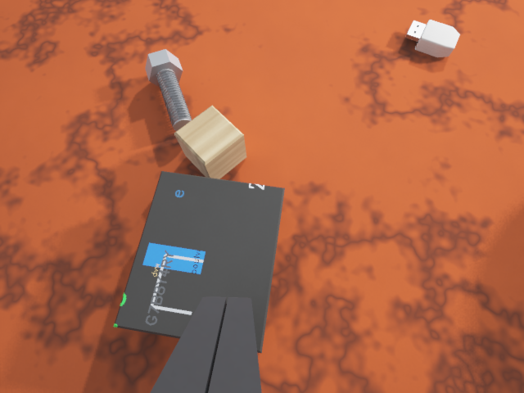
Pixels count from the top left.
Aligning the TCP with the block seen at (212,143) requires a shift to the left.
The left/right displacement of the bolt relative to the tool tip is 1.9in left.
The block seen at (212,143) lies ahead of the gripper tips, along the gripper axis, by 3.0in.
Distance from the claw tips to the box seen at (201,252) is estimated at 1.6in.
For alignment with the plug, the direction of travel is right.
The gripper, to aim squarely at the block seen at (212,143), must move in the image up.
